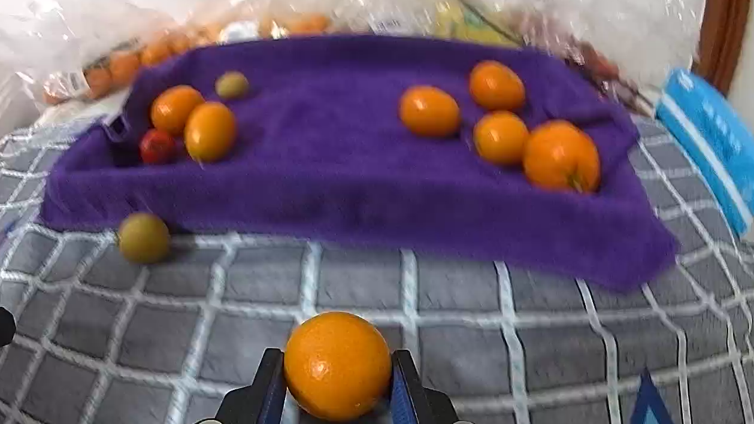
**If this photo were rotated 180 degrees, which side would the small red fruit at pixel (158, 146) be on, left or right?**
right

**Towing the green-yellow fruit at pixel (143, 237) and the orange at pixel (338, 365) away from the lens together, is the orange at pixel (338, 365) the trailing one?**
yes

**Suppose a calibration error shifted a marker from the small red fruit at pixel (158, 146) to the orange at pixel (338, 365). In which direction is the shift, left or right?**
right

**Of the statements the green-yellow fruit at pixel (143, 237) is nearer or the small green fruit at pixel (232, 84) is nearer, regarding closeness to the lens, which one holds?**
the green-yellow fruit is nearer

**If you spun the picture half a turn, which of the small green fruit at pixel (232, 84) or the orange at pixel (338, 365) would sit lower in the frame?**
the small green fruit

